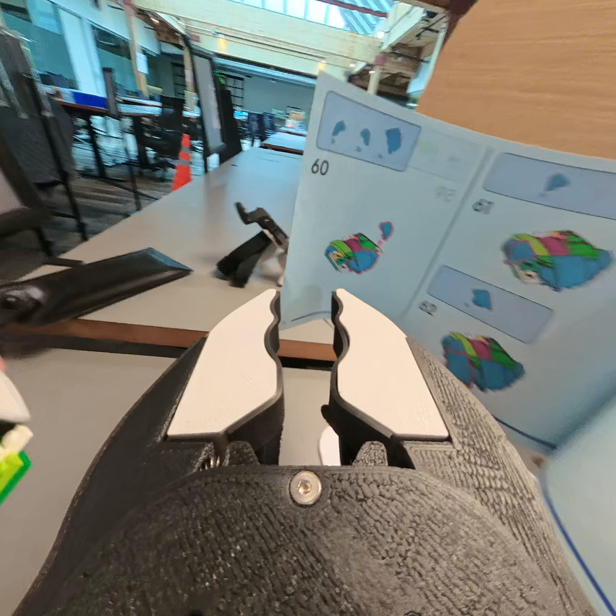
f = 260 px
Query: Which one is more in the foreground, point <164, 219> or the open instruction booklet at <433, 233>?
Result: Comparing point <164, 219> with the open instruction booklet at <433, 233>, the nearer to the camera is the open instruction booklet at <433, 233>.
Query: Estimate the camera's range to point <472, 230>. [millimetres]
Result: From the lens, point <472, 230> is about 138 mm away.
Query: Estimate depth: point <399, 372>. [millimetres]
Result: Point <399, 372> is at a depth of 80 mm.
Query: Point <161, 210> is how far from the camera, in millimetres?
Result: From the lens, point <161, 210> is about 647 mm away.
